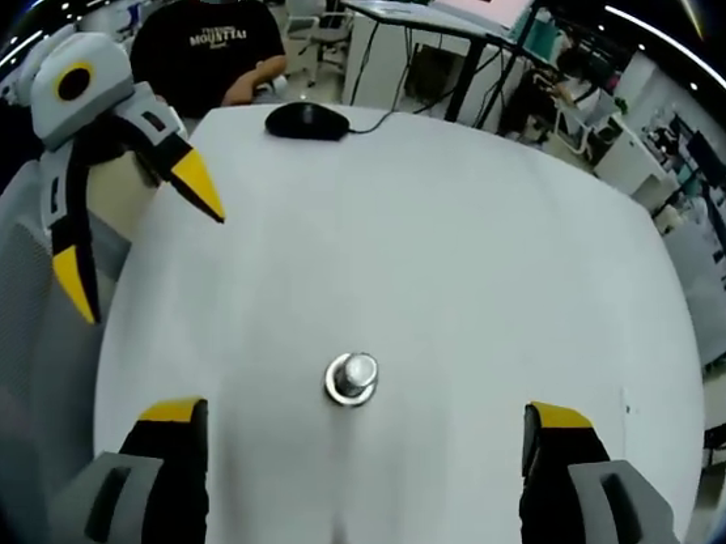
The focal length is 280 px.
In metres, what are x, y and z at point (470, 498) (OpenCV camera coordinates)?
(0.088, 0.179, 0.153)

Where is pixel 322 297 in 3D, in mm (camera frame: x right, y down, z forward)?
(-33, 21, 224)

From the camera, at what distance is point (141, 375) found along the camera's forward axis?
0.533ft

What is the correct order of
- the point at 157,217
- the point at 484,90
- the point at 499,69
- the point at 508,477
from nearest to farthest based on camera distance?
the point at 508,477, the point at 157,217, the point at 499,69, the point at 484,90

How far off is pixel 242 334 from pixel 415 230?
0.615 feet

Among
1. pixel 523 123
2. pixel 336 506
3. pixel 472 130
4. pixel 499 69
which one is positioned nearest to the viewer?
pixel 336 506

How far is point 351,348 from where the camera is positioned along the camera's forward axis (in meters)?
0.206

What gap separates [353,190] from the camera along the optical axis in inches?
11.44

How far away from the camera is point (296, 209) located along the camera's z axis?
10.46 inches

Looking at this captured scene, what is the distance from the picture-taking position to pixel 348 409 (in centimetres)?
18.2

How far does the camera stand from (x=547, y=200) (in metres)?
0.357

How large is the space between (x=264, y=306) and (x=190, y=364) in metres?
0.079

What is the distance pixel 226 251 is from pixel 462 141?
14.63 inches

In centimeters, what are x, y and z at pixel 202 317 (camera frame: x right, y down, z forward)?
(-13.2, 3.6, 19.8)

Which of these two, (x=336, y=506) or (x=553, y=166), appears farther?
(x=553, y=166)

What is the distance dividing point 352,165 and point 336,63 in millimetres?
2636

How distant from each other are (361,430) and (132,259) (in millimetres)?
269

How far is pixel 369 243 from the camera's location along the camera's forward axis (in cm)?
25.7

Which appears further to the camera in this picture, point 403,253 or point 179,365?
point 403,253

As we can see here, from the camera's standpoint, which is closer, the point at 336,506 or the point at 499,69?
the point at 336,506

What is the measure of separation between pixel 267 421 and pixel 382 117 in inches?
16.61

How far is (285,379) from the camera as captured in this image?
0.612ft

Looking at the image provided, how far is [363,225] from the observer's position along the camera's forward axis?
10.51 inches
